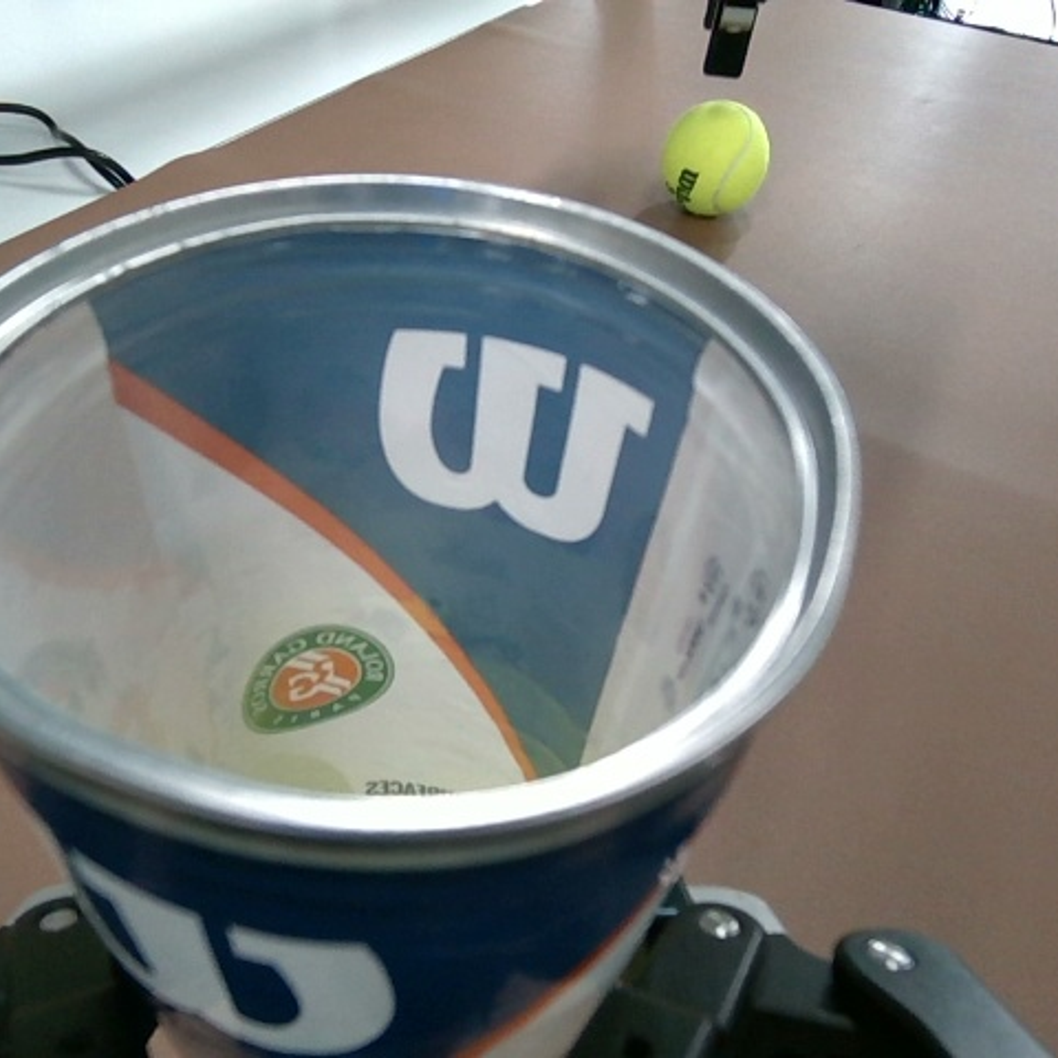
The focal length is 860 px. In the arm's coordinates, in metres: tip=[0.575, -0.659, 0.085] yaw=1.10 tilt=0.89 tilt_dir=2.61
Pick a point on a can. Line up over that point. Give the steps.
Can: at (364, 541)
Where the gripper would land: (407, 1006)
Gap right in the image ≈ -0.008 m
Gap up in the image ≈ 0.025 m
Image right, in the arm's axes = (cos(yaw), sin(yaw)) = (cos(1.10), sin(1.10)) = (0.454, 0.891)
Image up, in the arm's axes = (-sin(yaw), cos(yaw)) = (-0.891, 0.454)
Move = gap right × image right + gap up × image up = -0.008 × (0.454, 0.891) + 0.025 × (-0.891, 0.454) = (-0.026, 0.004) m
Goal = tip + move = (0.575, -0.659) + (-0.026, 0.004) = (0.549, -0.655) m
Length of the move = √((-0.026)² + 0.004²) = 0.026 m
Lined up before moving (within 0.02 m)? 0.026 ≥ 0.02, so no
